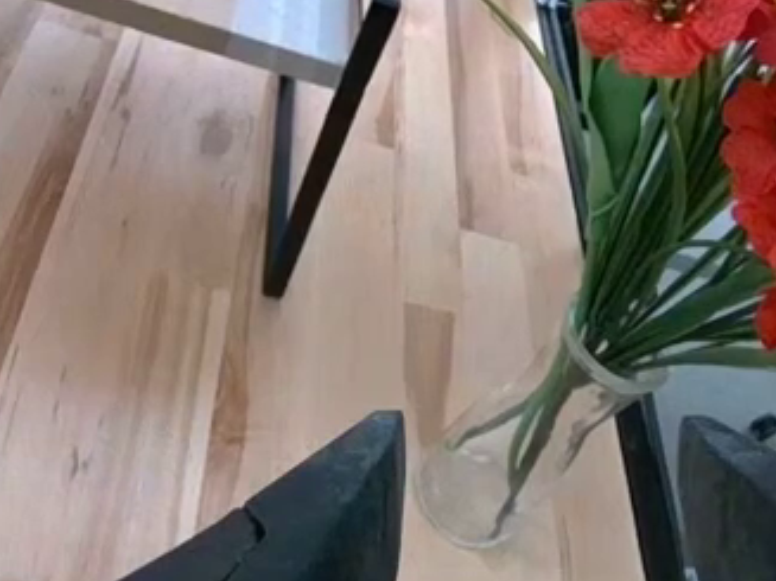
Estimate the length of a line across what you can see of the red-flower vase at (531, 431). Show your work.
True span: about 4.8 cm
Opposite edges: (492, 392), (569, 469)
Span in pixels = sqrt((569 - 492)^2 + (469 - 392)^2) = 109 px
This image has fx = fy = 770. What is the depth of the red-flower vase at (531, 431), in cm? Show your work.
Distance = focal length * true span / span in pixels = 770 * 4.8 / 109 = 33.9 cm
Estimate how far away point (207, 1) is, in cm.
28.3
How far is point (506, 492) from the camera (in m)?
0.357
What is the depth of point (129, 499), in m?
0.317
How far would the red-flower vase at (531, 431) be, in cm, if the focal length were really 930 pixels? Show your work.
Distance = focal length * true span / span in pixels = 930 * 4.8 / 109 = 41.0 cm
